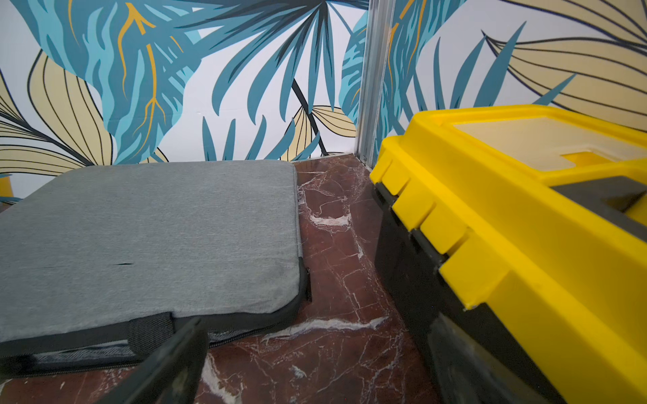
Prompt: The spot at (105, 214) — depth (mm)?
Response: 304

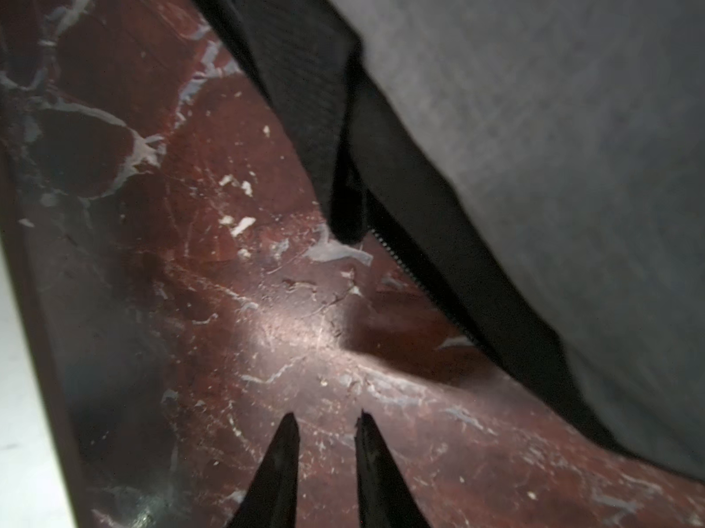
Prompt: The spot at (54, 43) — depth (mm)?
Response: 118

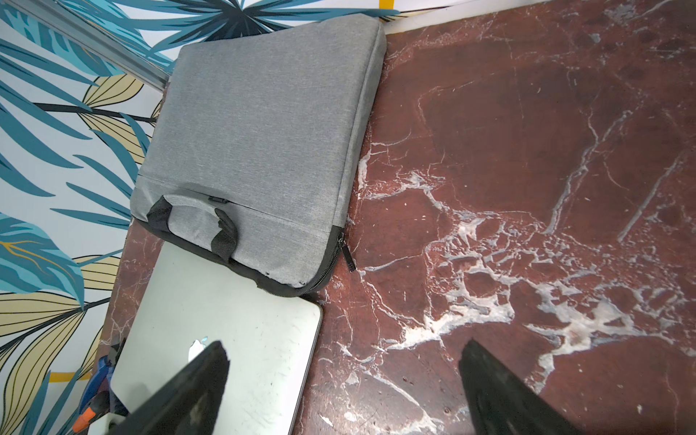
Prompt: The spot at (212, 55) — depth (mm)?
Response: 384

